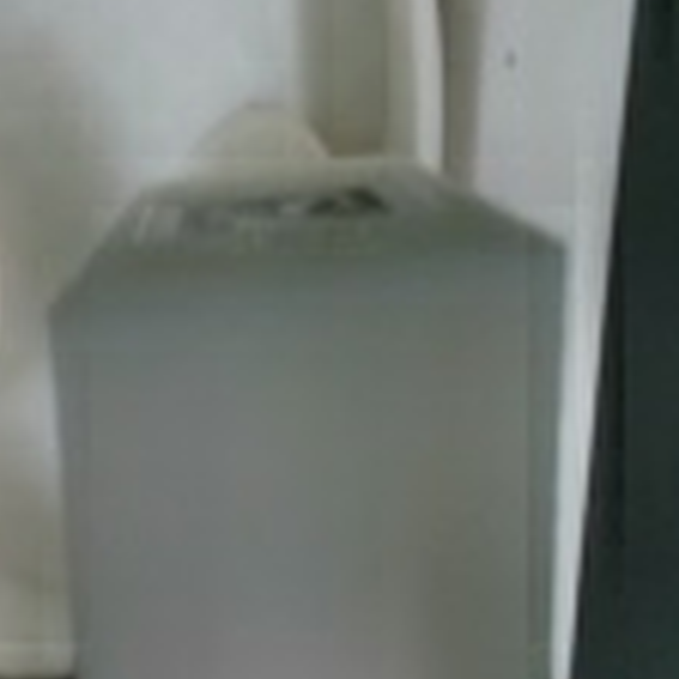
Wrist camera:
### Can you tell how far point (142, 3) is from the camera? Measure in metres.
0.145 m.

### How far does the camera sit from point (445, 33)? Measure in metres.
0.135 m.

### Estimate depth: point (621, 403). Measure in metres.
0.183 m.

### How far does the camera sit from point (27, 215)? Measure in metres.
0.148 m.

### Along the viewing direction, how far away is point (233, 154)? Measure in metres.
0.150 m.

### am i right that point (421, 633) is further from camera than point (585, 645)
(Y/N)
N.

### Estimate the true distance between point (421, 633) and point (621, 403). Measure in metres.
0.114 m.

